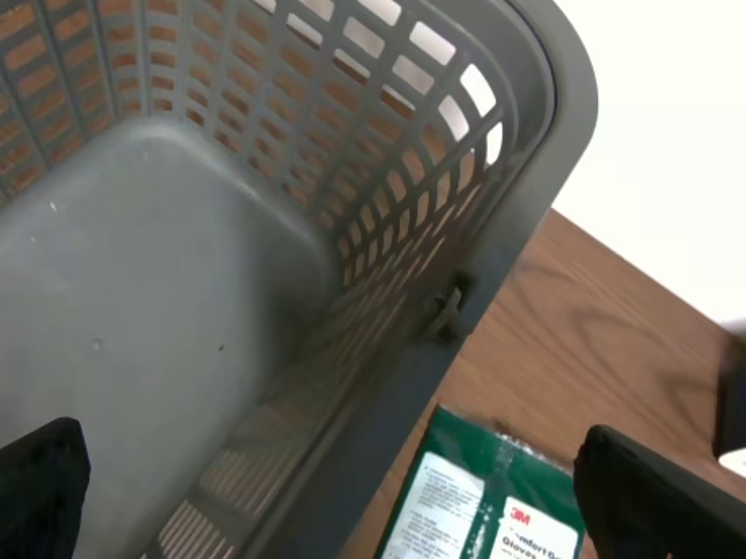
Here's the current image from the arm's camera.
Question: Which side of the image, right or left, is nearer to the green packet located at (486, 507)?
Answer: Right.

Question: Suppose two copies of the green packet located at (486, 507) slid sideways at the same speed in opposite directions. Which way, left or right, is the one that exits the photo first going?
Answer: Right.

